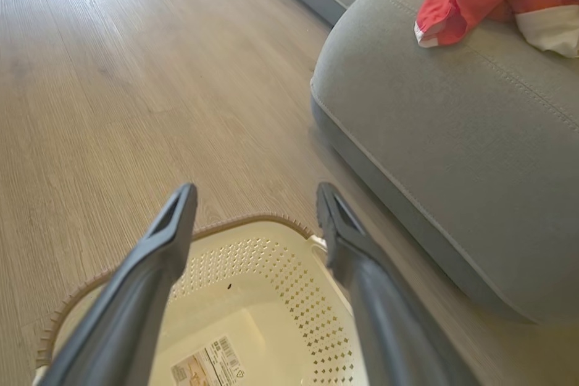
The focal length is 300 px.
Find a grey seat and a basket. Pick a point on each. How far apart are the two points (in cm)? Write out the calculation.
Grey seat: pixel (497, 134), depth ≈ 37.4 cm
Basket: pixel (258, 328), depth ≈ 41.8 cm
Difference across the image ≈ 40.5 cm
Depth difference = 41.8 - 37.4 = 4.4 cm
Straight-line distance = sqrt(difference across the image^2 + depth difference^2) = sqrt(40.5^2 + 4.4^2) = 40.7 cm
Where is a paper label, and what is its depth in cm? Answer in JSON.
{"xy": [212, 368], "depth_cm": 37.7}
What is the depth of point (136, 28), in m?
0.83
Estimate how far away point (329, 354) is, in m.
0.37
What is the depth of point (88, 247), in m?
0.45
